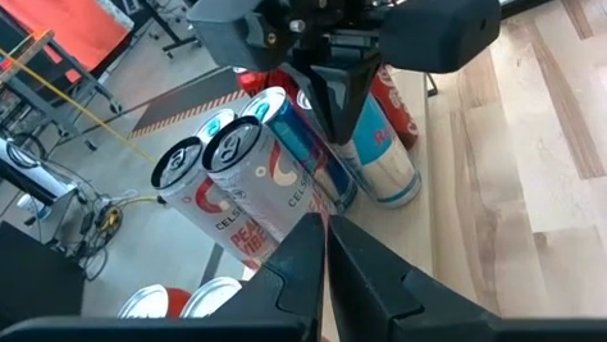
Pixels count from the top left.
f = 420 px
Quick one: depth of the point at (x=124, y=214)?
8.9 feet
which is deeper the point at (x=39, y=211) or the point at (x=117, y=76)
The point at (x=117, y=76)
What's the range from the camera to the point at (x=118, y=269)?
7.7 feet
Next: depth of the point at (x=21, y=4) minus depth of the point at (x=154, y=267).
6.9 feet
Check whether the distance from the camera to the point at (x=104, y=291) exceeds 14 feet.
No
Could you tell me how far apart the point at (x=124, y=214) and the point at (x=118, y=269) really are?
1.6 feet
